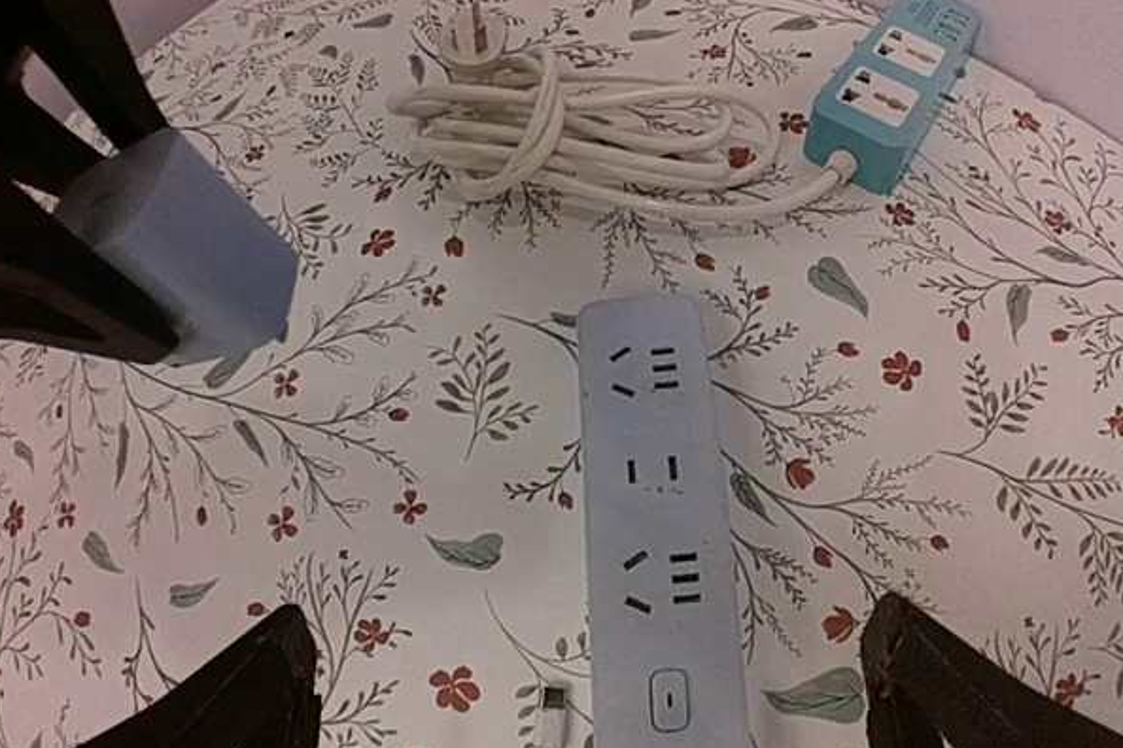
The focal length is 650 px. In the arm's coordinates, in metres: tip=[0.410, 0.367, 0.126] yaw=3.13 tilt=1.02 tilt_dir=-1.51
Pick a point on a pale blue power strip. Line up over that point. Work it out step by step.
Pale blue power strip: at (874, 110)
Going straight down, the gripper lands at: (623, 665)
Offset right in the image ≈ 0.128 m
Offset up in the image ≈ 0.214 m
Image right, in the arm's axes = (cos(yaw), sin(yaw)) = (cos(3.13), sin(3.13)) = (-1.000, 0.012)
Image up, in the arm's axes = (-sin(yaw), cos(yaw)) = (-0.012, -1.000)
Move = offset right × image right + offset up × image up = 0.128 × (-1.000, 0.012) + 0.214 × (-0.012, -1.000) = (-0.131, -0.212) m
New position = tip + move = (0.410, 0.367) + (-0.131, -0.212) = (0.279, 0.155) m
Distance to move = √((-0.131)² + (-0.212)²) = 0.249 m
Lined up before the move (within 0.02 m)? 0.249 ≥ 0.02, so no
